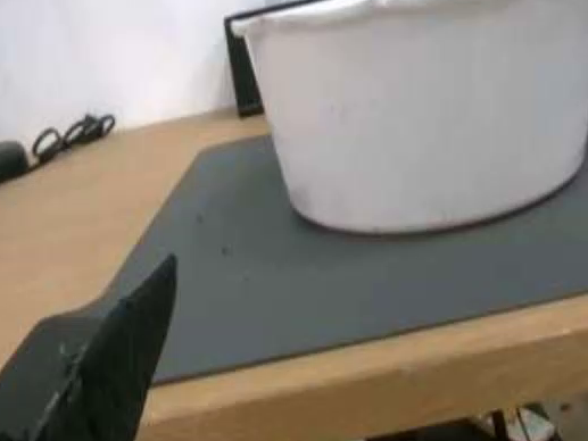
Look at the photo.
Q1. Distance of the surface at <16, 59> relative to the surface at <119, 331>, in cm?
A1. Around 86.6 cm, point to point.

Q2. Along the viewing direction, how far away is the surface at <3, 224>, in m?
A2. Approximately 0.527 m.

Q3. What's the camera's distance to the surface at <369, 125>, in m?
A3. It's about 0.281 m away.

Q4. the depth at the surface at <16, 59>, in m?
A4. Depth: 0.866 m.

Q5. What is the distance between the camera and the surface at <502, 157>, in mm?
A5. Roughly 283 mm from the viewpoint.

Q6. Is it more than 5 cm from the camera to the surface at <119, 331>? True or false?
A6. True

